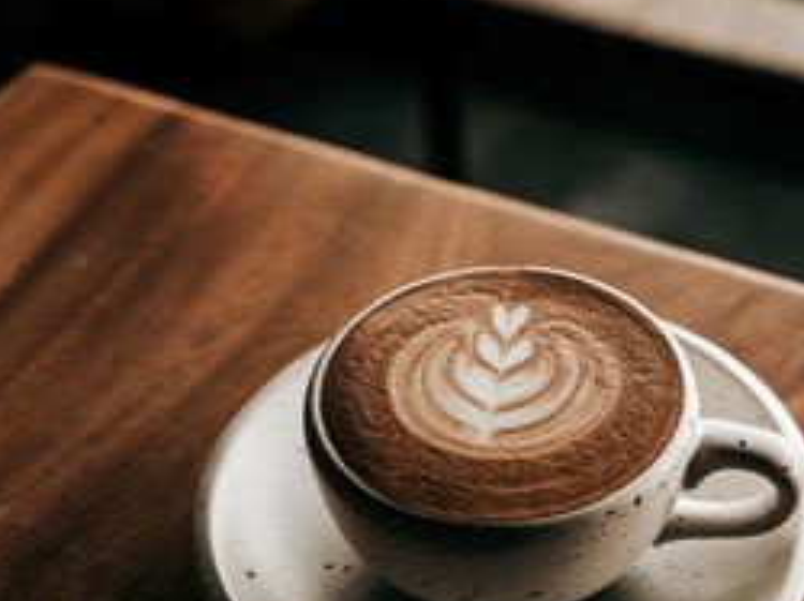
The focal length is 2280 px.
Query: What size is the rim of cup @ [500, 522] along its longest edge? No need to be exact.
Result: roughly 9 centimetres
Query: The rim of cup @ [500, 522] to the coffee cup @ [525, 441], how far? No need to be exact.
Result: roughly 3 centimetres
